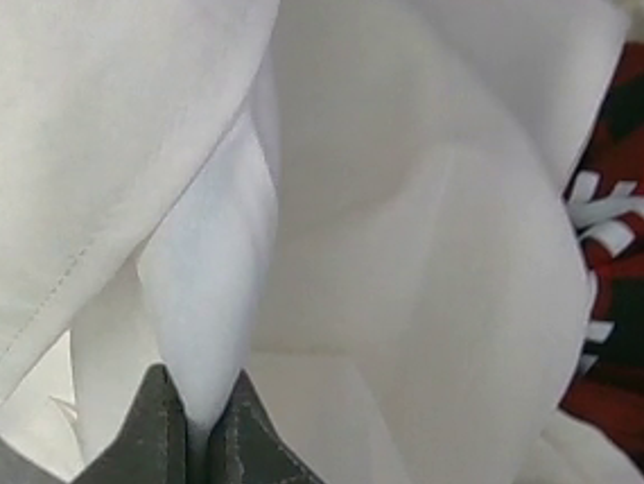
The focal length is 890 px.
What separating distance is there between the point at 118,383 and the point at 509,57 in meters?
0.241

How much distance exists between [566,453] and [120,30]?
0.258 meters

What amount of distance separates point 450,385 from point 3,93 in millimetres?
218

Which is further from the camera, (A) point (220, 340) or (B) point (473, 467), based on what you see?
(B) point (473, 467)

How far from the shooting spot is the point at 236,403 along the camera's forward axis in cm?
12.1

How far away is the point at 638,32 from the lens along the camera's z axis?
1.256 feet

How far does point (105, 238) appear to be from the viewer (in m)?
0.120

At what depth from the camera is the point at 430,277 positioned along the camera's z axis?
292 mm

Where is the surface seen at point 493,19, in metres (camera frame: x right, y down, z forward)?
(0.063, -0.083, 0.347)

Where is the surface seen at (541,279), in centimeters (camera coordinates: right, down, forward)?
(6.9, 1.2, 29.1)

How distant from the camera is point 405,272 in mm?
292

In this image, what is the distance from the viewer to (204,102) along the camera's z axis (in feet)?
0.366

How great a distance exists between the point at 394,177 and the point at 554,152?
7.3 centimetres

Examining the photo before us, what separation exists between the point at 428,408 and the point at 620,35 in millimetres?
154

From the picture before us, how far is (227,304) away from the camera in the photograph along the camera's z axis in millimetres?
116

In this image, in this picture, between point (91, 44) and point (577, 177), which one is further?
point (577, 177)

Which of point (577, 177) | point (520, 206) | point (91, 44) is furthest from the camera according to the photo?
point (577, 177)

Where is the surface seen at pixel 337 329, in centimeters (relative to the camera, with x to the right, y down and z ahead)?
(0.5, 2.9, 29.7)

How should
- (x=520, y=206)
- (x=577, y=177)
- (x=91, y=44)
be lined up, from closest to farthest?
(x=91, y=44) < (x=520, y=206) < (x=577, y=177)

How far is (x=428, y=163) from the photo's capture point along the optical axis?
11.46 inches

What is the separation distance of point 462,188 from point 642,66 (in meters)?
0.094

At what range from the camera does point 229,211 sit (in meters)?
0.116

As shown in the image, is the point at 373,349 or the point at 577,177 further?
the point at 577,177
